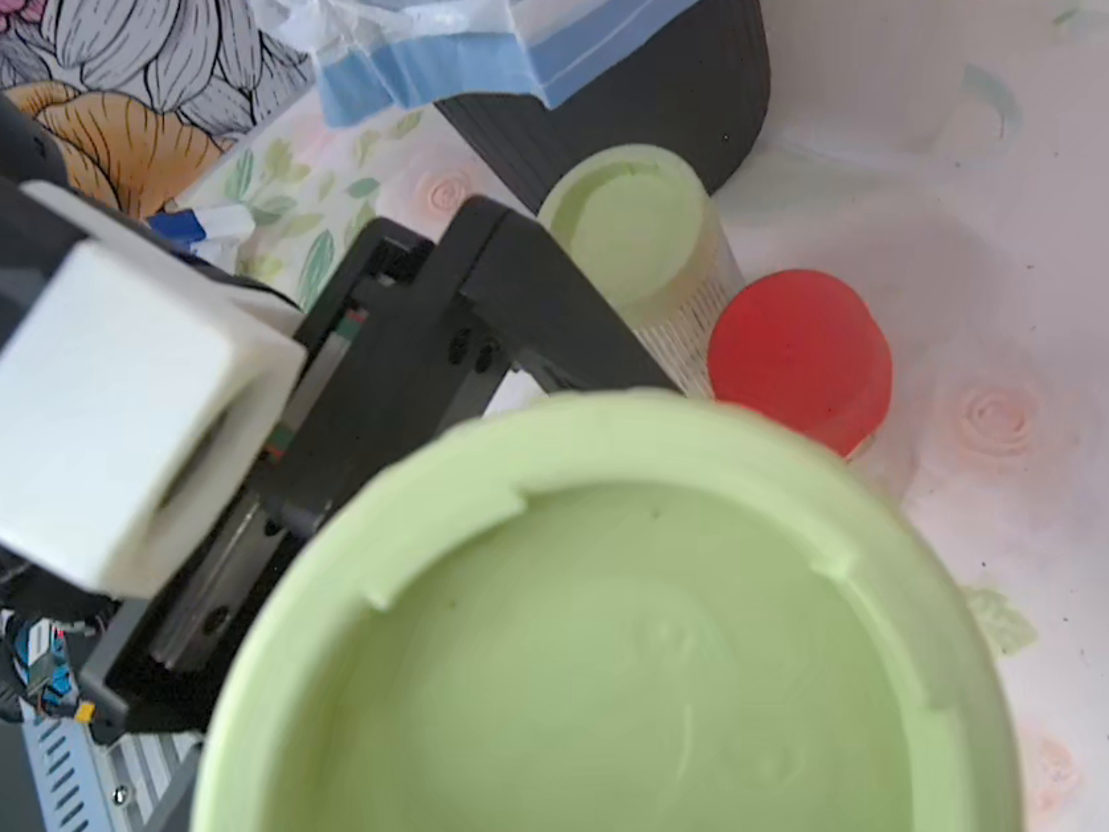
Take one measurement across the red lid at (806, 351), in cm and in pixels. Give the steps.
Actual span ≈ 7.1 cm
Opposite edges: (721, 313), (891, 390)
Apparent span = sqrt((891 - 721)^2 + (390 - 313)^2) = 187 px
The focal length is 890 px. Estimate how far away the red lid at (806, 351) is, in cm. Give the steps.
Depth = focal length * actual span / apparent span = 890 * 7.1 / 187 = 33.8 cm
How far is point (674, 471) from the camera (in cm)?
8.0
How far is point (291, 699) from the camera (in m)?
0.08
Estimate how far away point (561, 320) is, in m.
0.17
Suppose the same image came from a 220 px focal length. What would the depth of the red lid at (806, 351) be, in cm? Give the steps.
Depth = focal length * actual span / apparent span = 220 * 7.1 / 187 = 8.4 cm
